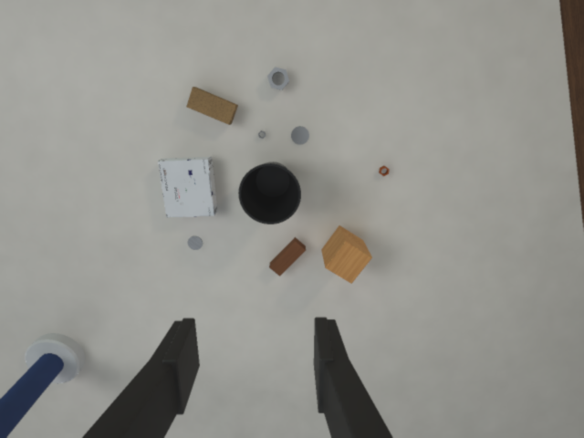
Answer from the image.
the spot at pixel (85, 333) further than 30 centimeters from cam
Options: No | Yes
Yes
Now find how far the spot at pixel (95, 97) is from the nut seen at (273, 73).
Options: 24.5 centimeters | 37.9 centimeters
24.5 centimeters
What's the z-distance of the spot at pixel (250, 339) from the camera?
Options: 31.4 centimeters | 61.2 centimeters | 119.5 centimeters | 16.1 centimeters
61.2 centimeters
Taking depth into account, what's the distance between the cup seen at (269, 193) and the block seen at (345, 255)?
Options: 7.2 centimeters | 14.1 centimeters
14.1 centimeters
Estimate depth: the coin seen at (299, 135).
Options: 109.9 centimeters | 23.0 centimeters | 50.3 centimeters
50.3 centimeters
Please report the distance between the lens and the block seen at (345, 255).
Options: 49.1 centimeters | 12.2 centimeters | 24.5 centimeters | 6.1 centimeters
49.1 centimeters
